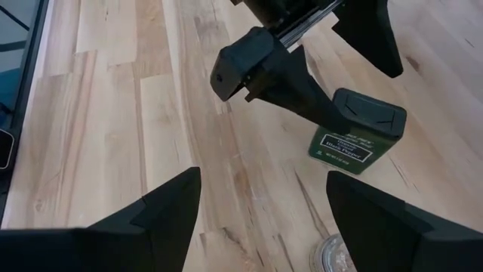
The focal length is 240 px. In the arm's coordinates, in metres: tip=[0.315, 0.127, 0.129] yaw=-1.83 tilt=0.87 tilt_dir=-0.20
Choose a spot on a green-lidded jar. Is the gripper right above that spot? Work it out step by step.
Green-lidded jar: at (349, 151)
Going straight down, the gripper lands at: (264, 230)
Gap right in the picture ≈ 0.080 m
Gap up in the picture ≈ 0.062 m
Picture right, in the arm's axes = (cos(yaw), sin(yaw)) = (cos(-1.83), sin(-1.83)) = (-0.256, -0.967)
Picture up, in the arm's axes = (-sin(yaw), cos(yaw)) = (0.967, -0.256)
Move = gap right * picture right + gap up * picture up = 0.080 * (-0.256, -0.967) + 0.062 * (0.967, -0.256) = (0.039, -0.093) m
Goal = tip + move = (0.315, 0.127) + (0.039, -0.093) = (0.354, 0.034) m
Distance to move = sqrt(0.039^2 + (-0.093)^2) = 0.101 m
Lined up (within 0.02 m)? 0.101 >= 0.02, so no
